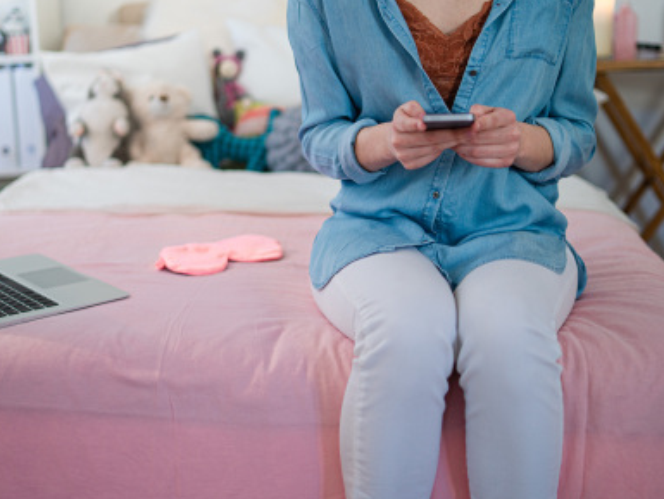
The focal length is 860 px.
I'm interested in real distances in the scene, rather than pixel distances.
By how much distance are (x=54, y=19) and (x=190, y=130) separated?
83cm

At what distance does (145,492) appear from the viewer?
1.08 meters

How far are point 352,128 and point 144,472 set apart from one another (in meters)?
0.53

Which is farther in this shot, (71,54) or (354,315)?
(71,54)

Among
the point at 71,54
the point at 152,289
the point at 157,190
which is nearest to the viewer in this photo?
the point at 152,289

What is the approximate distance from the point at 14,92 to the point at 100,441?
186cm

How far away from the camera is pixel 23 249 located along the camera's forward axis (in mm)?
1632

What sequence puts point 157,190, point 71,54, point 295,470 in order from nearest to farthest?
point 295,470 < point 157,190 < point 71,54

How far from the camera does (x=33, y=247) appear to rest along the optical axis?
1.64 metres

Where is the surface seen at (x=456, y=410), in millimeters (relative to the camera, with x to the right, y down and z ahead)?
(147, 191, 1032)

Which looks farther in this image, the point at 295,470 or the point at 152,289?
the point at 152,289

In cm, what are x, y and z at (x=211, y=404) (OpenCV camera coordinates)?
(-15, 20, 108)

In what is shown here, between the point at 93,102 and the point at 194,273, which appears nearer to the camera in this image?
the point at 194,273

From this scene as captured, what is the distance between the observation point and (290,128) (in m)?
2.33

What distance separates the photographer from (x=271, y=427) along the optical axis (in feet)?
3.49

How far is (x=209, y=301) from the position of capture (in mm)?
1279

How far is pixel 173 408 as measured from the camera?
1.08 m

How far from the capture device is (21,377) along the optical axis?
110 centimetres

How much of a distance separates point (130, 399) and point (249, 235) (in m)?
0.63

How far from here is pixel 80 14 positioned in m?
2.95

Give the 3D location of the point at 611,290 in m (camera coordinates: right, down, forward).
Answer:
(0.42, 0.06, 1.32)

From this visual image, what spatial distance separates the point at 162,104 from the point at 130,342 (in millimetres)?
1347

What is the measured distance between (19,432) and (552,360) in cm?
66
